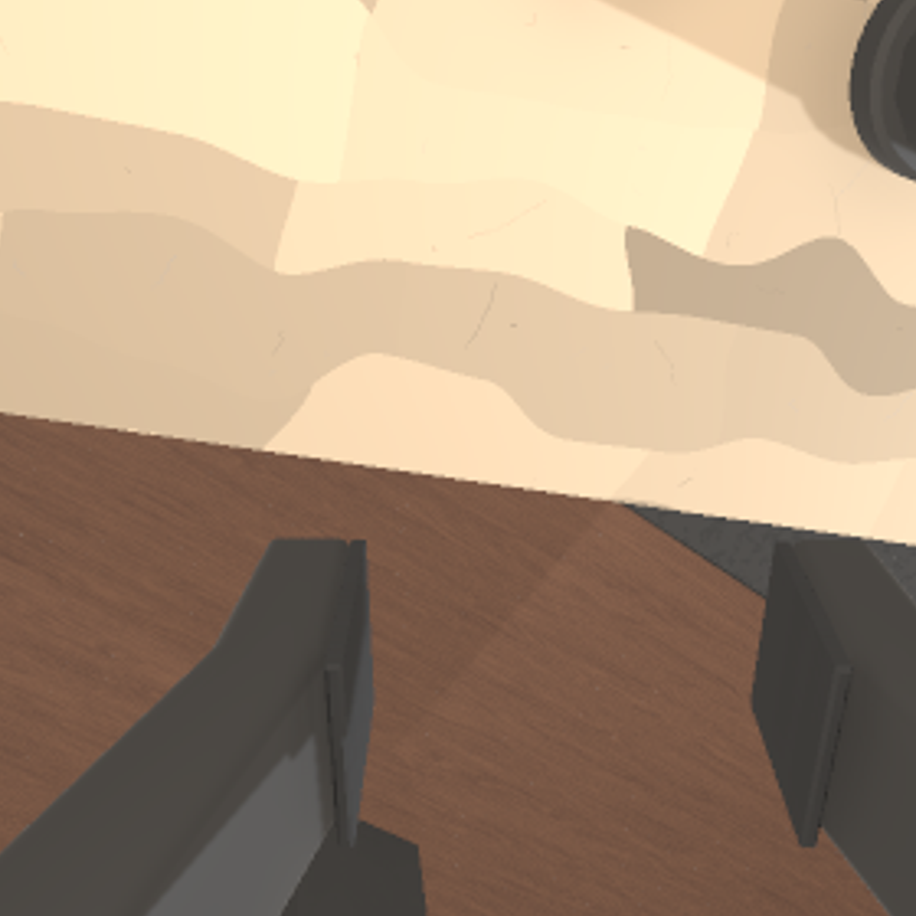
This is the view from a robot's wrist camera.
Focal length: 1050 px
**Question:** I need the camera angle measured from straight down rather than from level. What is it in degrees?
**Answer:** 27 deg

